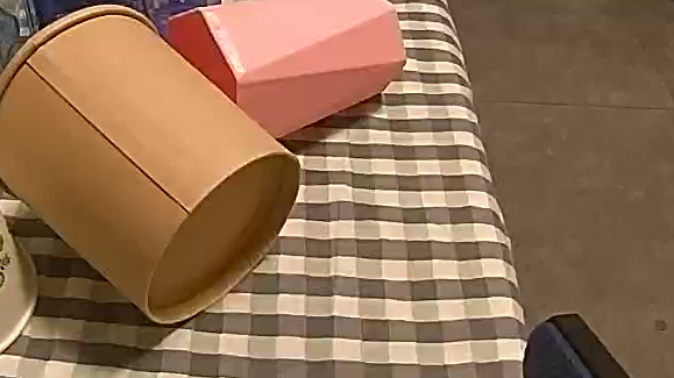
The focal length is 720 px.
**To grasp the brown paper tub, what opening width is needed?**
0.07 m.

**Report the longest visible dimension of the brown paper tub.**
0.12 m.

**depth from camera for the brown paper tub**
0.23 m.

